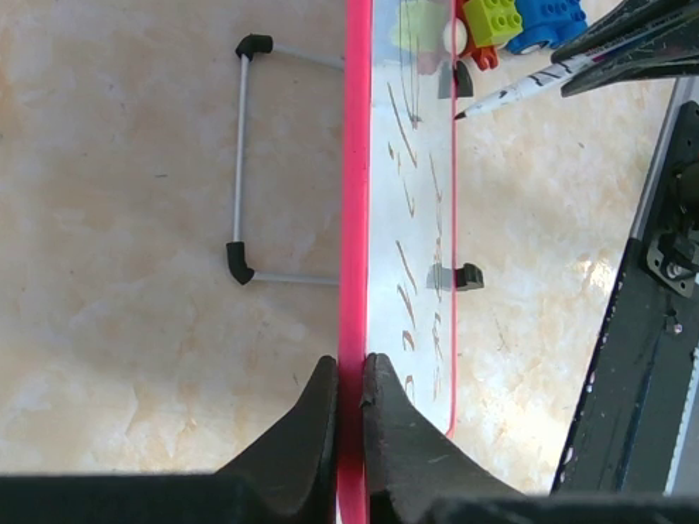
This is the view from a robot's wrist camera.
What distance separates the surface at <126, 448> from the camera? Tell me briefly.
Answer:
About 32.0 cm.
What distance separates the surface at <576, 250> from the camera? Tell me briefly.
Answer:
About 51.5 cm.
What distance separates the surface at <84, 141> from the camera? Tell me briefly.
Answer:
About 33.6 cm.
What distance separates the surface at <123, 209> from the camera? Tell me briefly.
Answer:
About 34.0 cm.
